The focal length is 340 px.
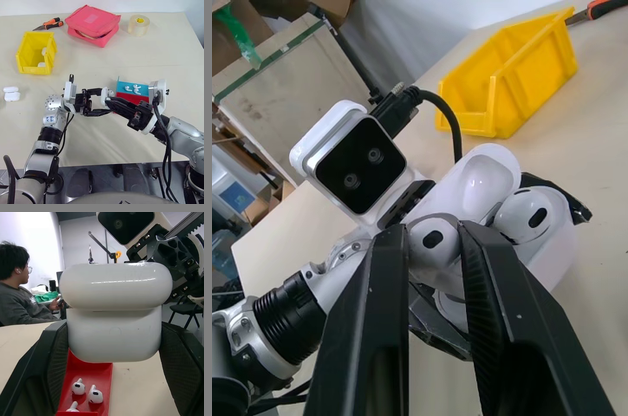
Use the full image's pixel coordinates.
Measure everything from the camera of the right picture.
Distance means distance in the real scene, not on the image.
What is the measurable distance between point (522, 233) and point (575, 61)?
404 millimetres

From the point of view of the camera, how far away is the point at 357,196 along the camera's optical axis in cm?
18.8

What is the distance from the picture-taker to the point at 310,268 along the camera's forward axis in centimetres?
22.0

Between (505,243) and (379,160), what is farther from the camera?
(379,160)

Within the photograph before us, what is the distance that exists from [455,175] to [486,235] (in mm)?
47

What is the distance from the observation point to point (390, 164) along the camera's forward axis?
0.614 ft

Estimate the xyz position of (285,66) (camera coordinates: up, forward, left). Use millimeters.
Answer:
(401, 952, 383)

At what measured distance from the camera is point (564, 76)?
0.43 meters

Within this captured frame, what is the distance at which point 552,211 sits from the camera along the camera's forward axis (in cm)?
12.2

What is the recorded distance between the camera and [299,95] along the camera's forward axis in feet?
3.29

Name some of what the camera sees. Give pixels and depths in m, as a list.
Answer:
- open case [557,243]: 0.124 m
- earbud [433,243]: 0.100 m

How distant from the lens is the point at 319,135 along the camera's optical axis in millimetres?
175

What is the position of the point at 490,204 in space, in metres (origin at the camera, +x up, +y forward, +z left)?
(0.001, 0.126, -0.026)

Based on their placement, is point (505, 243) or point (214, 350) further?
point (214, 350)

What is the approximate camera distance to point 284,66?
95.1cm

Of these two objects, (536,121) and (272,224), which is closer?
(536,121)

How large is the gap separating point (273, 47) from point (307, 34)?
10.6cm

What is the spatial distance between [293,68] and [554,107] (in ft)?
2.67
